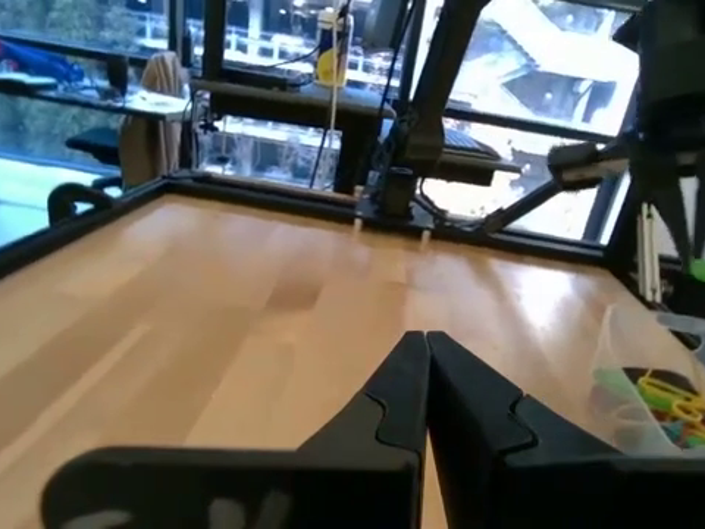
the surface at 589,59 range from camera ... 236.1 cm
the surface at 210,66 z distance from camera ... 96.8 cm
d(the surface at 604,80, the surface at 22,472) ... 279.6 cm
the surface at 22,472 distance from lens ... 26.4 cm
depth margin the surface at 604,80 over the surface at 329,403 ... 203.6 cm
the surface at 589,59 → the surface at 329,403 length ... 261.1 cm
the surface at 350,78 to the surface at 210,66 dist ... 30.2 cm
